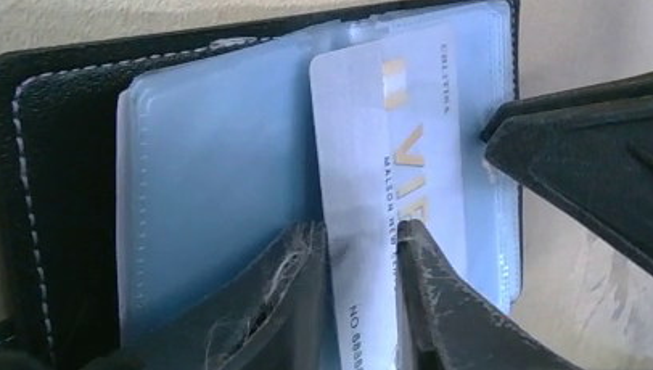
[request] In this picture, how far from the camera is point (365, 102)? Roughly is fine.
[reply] about 6 in
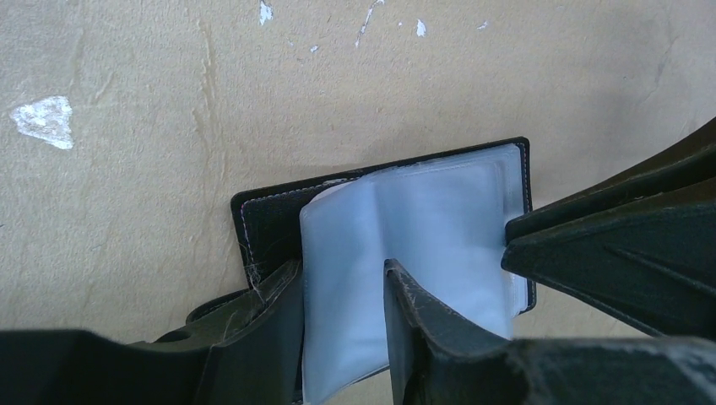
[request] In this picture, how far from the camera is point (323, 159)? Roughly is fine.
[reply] about 6 in
